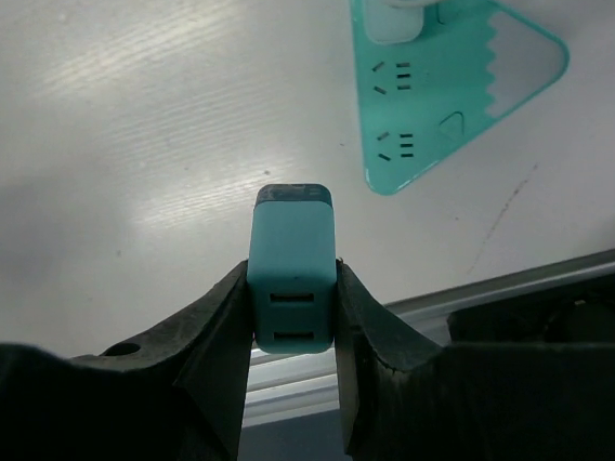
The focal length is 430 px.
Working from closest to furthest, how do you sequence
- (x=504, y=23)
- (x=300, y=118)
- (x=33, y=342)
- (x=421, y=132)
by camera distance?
(x=504, y=23)
(x=421, y=132)
(x=300, y=118)
(x=33, y=342)

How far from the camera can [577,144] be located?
0.952ft

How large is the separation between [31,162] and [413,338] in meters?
0.344

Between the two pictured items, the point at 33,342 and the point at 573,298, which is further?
the point at 33,342

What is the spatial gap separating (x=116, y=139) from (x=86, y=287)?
0.142 metres

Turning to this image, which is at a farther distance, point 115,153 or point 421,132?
point 115,153

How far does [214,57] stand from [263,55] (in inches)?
1.30

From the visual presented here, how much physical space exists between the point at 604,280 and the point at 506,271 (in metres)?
0.074

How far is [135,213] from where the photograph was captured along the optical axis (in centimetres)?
33.7

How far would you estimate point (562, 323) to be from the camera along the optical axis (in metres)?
0.323

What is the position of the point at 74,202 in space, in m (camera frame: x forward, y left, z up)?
(0.336, 0.185, 0.022)

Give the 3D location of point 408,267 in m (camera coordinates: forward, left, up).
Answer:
(0.341, -0.081, -0.030)

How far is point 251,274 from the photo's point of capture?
12.0 centimetres

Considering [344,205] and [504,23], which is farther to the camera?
[344,205]

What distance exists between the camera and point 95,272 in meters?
0.364

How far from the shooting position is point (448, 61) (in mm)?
236

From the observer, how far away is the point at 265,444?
0.075 meters

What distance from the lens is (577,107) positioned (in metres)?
0.280

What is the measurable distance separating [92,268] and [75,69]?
162mm

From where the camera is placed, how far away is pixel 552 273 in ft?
1.094

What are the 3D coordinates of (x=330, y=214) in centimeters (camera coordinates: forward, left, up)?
(13.8, -0.8, 0.5)

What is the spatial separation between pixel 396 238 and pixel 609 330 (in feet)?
0.516

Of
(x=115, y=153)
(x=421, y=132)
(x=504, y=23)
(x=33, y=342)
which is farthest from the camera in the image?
(x=33, y=342)
